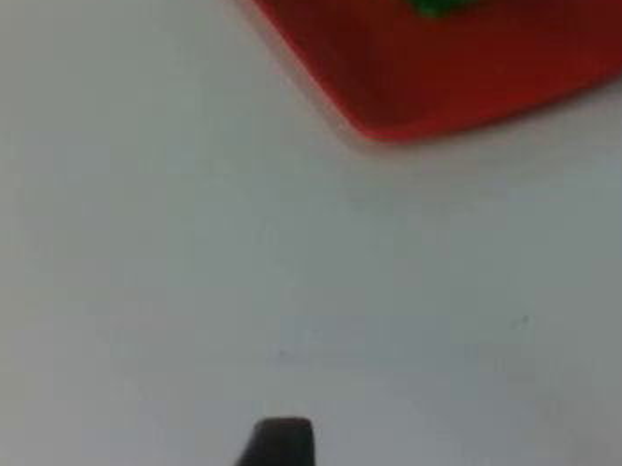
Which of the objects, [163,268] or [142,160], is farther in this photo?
[142,160]

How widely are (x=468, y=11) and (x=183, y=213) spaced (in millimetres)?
193

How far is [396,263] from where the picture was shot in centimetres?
48.3

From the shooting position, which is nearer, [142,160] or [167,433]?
[167,433]

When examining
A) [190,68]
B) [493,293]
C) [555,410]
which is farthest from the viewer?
[190,68]

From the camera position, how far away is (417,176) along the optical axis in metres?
0.513

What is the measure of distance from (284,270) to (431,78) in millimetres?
135

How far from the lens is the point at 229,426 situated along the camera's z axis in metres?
0.439

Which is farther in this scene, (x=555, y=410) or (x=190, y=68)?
(x=190, y=68)

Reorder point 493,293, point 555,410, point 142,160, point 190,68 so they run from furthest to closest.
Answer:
point 190,68, point 142,160, point 493,293, point 555,410

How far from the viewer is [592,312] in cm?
46.1

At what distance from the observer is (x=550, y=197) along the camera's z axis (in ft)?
1.640

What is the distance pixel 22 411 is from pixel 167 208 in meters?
0.115

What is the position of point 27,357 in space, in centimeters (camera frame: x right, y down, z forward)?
(-11.9, 5.2, 46.4)

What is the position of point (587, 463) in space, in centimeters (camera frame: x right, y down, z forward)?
(10.6, 8.8, 42.0)

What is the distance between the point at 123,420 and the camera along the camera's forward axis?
0.443 meters

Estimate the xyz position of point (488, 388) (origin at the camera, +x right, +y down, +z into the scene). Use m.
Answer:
(0.072, 0.063, 0.442)

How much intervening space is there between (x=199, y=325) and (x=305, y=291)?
0.048m

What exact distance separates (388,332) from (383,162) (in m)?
0.096

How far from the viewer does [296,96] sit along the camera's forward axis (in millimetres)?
549

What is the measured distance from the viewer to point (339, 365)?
45.2cm

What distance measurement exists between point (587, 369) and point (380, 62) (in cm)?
19.7

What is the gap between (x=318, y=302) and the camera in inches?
18.60
